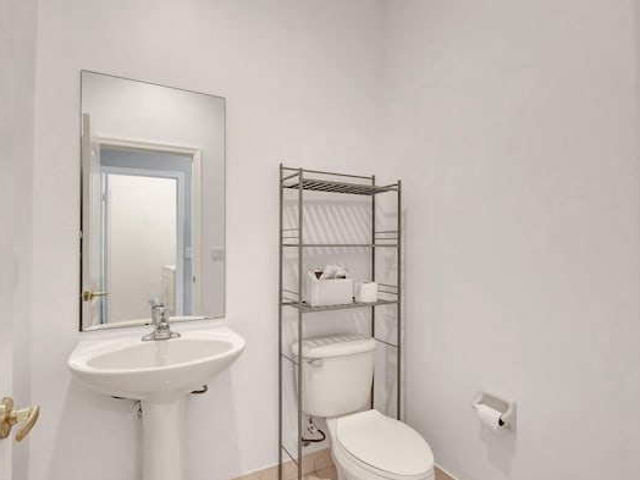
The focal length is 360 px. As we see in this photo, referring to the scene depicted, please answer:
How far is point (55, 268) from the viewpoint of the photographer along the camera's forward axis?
1386 millimetres

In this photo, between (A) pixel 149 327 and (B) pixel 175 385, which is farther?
(A) pixel 149 327

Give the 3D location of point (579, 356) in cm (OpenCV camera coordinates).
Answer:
(90, 40, 124)

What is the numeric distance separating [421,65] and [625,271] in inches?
53.3

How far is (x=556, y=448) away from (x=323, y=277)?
1.12 meters

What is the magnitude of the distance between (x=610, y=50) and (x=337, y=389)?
1.70 metres

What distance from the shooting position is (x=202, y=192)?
1.66 meters

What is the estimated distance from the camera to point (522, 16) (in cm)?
142

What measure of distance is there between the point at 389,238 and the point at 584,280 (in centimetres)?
100

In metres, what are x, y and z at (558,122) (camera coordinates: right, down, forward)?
(0.87, -0.43, 1.30)

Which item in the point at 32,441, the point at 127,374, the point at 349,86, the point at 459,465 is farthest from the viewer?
the point at 349,86

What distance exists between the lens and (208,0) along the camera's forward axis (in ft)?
5.48

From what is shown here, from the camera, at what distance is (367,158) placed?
211cm

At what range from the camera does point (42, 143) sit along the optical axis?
137 cm

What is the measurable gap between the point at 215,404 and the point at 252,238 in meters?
0.78

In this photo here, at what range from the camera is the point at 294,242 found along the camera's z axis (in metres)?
1.88

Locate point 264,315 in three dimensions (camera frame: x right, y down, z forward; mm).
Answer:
(-274, 374, 1781)

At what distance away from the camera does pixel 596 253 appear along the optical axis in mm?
1193

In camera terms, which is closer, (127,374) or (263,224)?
(127,374)

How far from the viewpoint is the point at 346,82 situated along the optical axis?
204 centimetres

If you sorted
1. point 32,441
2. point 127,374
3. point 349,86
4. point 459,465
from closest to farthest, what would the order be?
1. point 127,374
2. point 32,441
3. point 459,465
4. point 349,86

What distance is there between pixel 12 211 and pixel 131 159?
36.9 inches

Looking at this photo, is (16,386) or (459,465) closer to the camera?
(16,386)
